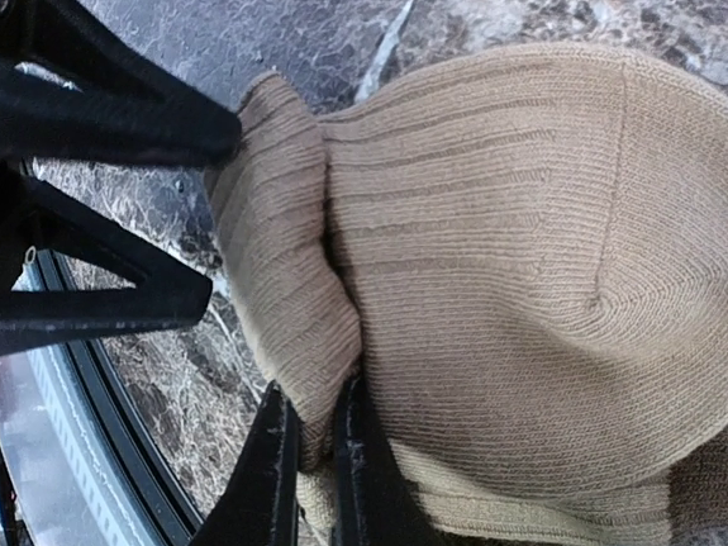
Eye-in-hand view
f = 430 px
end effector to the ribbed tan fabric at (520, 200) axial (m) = 0.011
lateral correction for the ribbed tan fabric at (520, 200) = right
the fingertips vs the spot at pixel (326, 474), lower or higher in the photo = higher
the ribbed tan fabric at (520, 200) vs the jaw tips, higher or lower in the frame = higher
